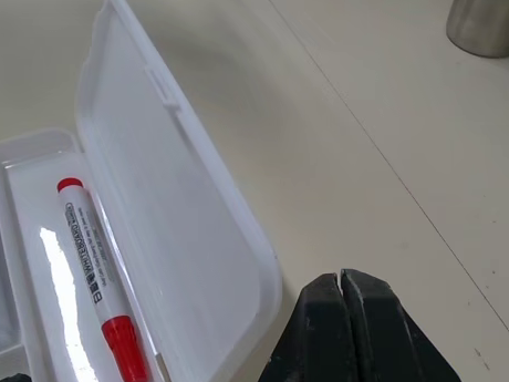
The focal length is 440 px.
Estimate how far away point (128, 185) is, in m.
0.246
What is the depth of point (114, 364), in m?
0.225
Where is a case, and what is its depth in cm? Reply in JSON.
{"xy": [157, 214], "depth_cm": 21.7}
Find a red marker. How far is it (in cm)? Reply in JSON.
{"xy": [101, 277], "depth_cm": 24.0}
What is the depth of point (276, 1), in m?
0.454
